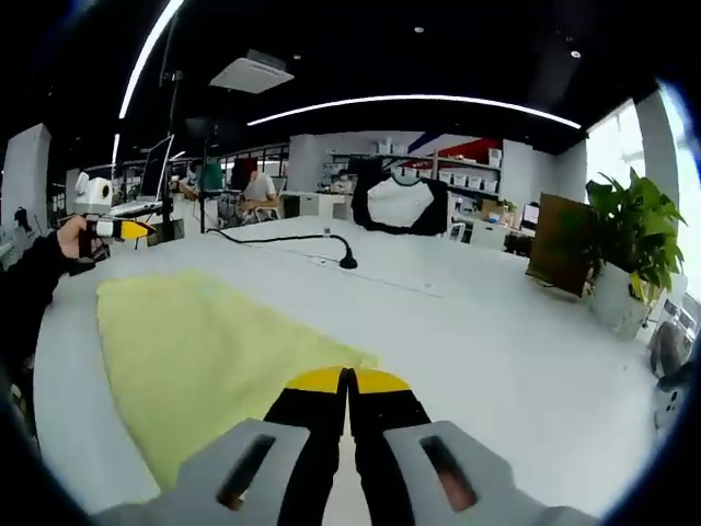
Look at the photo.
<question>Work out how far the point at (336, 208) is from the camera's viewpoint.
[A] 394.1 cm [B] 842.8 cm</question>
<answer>A</answer>
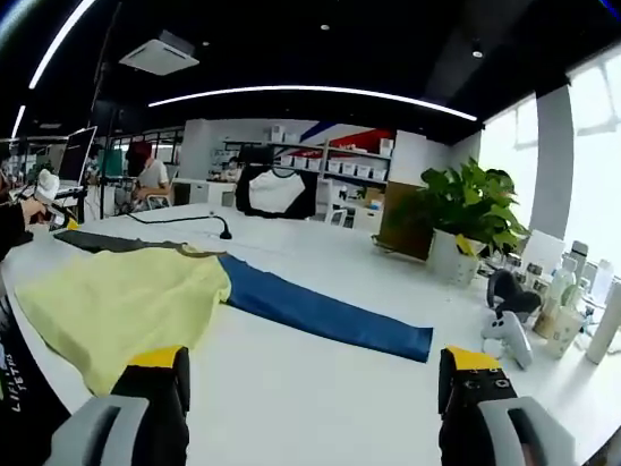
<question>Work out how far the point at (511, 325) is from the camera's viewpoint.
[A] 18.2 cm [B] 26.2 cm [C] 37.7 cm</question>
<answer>B</answer>
